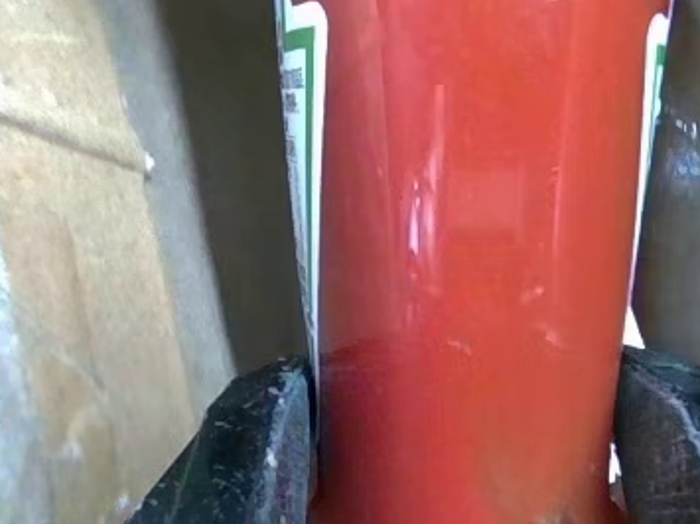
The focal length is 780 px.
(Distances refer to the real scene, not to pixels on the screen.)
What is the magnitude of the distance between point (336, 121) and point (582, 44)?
2.5cm

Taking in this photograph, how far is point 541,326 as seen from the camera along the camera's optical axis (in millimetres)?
79

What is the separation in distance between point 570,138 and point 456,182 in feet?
0.039

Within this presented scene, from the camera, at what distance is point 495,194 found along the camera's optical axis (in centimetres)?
7.6

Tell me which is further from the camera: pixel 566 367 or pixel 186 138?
pixel 186 138

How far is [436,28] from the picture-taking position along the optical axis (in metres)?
0.074

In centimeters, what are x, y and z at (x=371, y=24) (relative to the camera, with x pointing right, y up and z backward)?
(0.2, 2.3, -7.6)

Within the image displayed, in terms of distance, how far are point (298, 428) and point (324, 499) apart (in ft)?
0.036

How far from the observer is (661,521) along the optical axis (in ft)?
0.256

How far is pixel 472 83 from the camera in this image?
0.244 feet

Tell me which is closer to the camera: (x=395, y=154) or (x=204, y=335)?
(x=395, y=154)

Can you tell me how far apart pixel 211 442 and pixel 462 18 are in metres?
0.047

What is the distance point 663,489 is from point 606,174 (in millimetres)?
33

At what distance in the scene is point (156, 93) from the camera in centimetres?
15.0

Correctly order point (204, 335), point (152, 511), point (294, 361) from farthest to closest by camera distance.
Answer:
point (204, 335) > point (294, 361) > point (152, 511)

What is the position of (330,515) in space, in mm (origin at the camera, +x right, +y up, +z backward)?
(-2, -30, -90)

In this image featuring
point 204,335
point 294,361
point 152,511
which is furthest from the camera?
point 204,335

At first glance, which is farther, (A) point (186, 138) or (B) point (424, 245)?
(A) point (186, 138)

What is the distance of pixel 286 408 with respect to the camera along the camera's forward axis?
0.083 meters

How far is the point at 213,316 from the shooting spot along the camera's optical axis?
0.469 feet

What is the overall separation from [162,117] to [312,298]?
0.246 feet

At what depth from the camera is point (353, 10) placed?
0.253 ft

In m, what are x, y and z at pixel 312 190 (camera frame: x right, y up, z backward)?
(-0.004, 0.008, -0.084)
